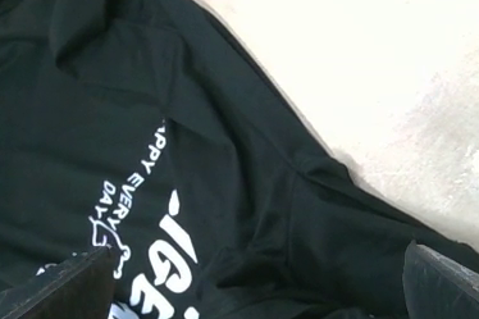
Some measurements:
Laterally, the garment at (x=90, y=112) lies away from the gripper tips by 14.8cm left.
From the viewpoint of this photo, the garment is 43.6cm away.
